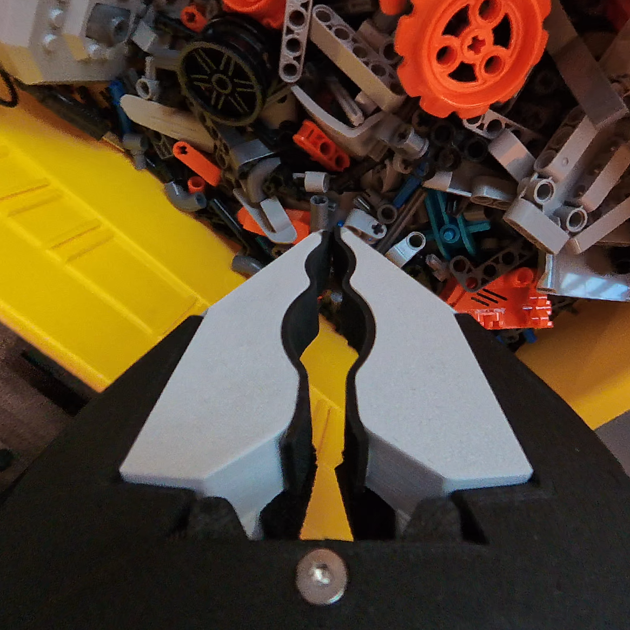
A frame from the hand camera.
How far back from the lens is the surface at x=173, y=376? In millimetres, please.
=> Somewhere near 84 mm.
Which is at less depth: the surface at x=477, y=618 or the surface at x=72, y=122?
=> It's the surface at x=477, y=618.
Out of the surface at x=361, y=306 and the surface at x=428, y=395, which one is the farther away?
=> Looks like the surface at x=361, y=306.
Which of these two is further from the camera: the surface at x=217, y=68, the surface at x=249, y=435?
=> The surface at x=217, y=68 lies farther out.
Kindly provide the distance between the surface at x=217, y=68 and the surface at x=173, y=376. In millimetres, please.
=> They're about 105 mm apart.
